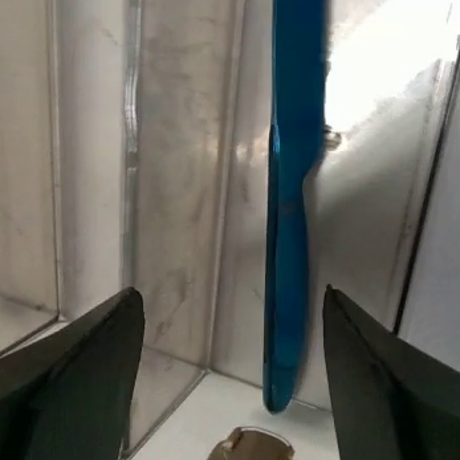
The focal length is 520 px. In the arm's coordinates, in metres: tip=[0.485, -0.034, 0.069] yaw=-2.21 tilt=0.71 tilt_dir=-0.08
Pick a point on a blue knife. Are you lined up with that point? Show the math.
Blue knife: at (297, 129)
Where the gripper would land if it went straight down: (286, 258)
Gap right in the image ≈ 0.003 m
Gap up in the image ≈ 0.045 m
Image right, in the arm's axes = (cos(yaw), sin(yaw)) = (cos(-2.21), sin(-2.21)) = (-0.597, -0.803)
Image up, in the arm's axes = (-sin(yaw), cos(yaw)) = (0.803, -0.597)
Move = gap right × image right + gap up × image up = 0.003 × (-0.597, -0.803) + 0.045 × (0.803, -0.597) = (0.034, -0.029) m
Goal = tip + move = (0.485, -0.034) + (0.034, -0.029) = (0.519, -0.063) m
Length of the move = √(0.034² + (-0.029)²) = 0.045 m
Lined up (within 0.02 m)? 0.045 ≥ 0.02, so no
